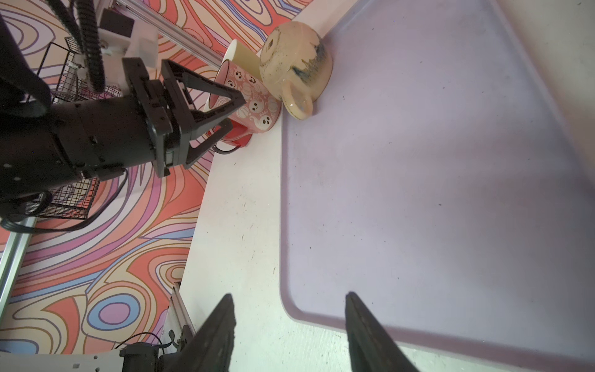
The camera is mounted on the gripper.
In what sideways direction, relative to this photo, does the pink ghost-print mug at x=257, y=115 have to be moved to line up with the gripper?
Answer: right
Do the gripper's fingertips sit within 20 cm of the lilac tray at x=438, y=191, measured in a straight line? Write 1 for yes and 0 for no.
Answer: 1
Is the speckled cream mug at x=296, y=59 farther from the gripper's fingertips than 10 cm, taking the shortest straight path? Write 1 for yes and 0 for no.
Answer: 1
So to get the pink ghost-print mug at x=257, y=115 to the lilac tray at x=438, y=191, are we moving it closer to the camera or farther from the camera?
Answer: closer
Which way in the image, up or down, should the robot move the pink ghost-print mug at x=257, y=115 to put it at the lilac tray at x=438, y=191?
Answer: down
